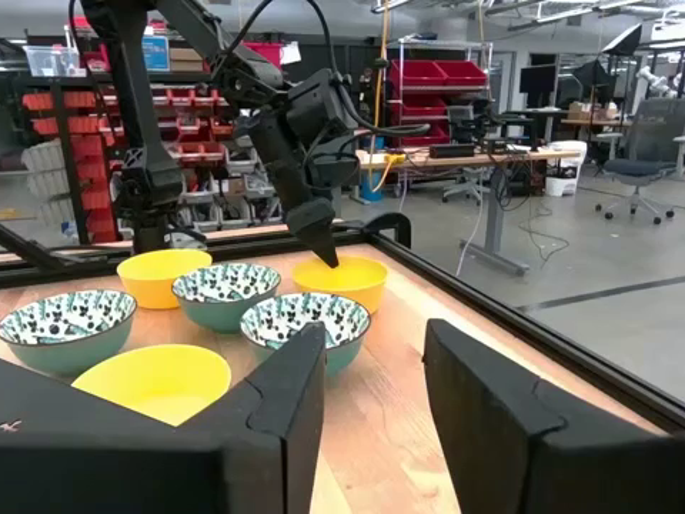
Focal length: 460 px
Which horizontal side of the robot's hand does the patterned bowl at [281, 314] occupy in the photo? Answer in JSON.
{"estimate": "left"}

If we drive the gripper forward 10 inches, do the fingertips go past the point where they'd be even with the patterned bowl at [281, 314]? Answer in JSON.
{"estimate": false}

